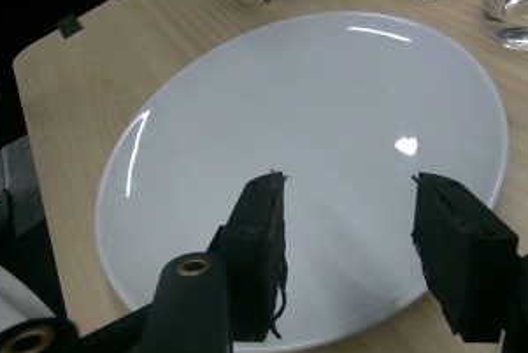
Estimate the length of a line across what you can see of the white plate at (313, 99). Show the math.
Physical span ≈ 19.0 cm
Edge pixels: (109, 279), (493, 86)
Apparent span = √((493 − 109)² + (279 − 86)²) = 430 px
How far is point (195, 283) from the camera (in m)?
0.07
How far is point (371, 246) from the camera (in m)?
0.16
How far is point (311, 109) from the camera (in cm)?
22.0
